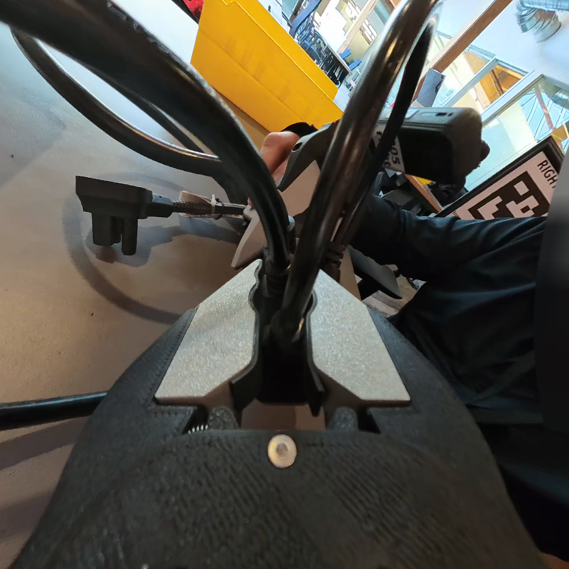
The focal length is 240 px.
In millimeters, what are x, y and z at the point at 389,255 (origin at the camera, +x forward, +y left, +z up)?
(442, -194, 53)

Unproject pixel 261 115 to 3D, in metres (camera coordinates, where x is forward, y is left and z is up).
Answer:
(0.408, 0.039, 0.288)

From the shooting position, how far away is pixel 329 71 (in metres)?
4.72

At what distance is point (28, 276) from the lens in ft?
0.40

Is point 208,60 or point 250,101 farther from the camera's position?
point 250,101

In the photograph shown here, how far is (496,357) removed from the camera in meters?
0.32

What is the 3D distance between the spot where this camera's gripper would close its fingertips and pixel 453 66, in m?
5.87

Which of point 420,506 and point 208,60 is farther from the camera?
point 208,60

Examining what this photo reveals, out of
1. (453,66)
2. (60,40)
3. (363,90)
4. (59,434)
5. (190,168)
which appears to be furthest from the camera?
(453,66)

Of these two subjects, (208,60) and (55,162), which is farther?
(208,60)

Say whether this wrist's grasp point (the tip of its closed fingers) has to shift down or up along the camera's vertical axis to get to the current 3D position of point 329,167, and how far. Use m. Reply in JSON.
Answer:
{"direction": "up", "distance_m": 0.017}

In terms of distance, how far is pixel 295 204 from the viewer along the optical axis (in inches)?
7.11

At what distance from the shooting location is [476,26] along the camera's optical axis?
295.3 cm

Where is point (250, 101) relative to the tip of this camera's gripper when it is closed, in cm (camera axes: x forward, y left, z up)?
(23.8, 5.6, 28.5)

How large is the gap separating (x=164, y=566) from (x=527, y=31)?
18.335 feet

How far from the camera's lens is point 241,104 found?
394 mm

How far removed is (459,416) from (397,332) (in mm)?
29

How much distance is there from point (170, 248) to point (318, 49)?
621.6 cm

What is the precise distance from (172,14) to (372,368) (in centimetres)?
66.1

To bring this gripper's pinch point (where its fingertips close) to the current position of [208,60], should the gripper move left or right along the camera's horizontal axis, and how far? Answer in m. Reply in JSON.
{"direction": "left", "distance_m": 0.110}

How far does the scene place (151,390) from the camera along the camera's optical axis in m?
0.07

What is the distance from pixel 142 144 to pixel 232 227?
0.346 feet

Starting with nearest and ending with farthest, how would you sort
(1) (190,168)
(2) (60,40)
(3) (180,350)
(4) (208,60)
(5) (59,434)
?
(2) (60,40), (3) (180,350), (5) (59,434), (1) (190,168), (4) (208,60)

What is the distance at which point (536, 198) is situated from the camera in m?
0.67

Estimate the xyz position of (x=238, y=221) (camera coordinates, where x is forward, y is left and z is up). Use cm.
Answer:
(25.2, 4.9, 6.6)

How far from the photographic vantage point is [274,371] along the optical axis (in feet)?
0.33

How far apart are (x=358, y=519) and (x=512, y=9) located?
588.9 cm
